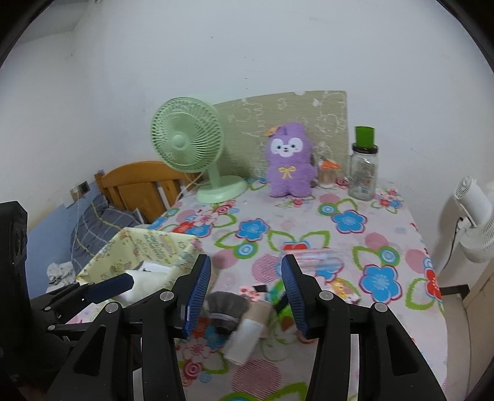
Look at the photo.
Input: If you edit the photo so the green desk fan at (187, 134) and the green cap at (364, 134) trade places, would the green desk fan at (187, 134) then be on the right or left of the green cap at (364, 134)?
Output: right
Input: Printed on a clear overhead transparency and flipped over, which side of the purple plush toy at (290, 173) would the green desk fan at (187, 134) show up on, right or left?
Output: right
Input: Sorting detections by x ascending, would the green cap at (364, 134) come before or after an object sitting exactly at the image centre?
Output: after
